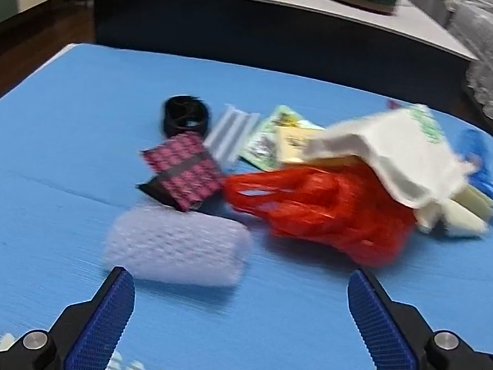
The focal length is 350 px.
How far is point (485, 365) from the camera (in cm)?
6.0
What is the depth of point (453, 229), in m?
0.259
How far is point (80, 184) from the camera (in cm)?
26.6
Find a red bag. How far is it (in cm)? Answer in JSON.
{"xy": [344, 208], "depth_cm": 21.2}
